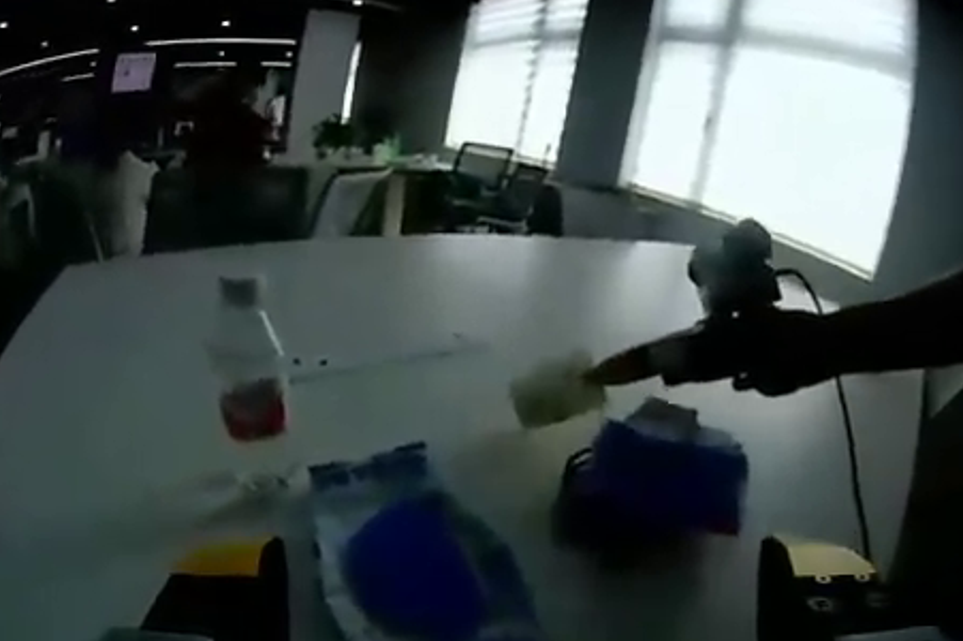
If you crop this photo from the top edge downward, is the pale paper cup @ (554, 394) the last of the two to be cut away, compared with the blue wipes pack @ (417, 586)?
no
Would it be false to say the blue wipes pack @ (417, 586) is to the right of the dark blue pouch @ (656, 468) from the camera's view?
yes
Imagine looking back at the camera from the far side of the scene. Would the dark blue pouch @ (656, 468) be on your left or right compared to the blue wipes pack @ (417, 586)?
left
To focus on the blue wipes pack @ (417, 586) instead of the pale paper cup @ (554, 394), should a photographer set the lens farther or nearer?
nearer
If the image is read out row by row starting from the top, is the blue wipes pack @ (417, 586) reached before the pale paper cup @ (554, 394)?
no
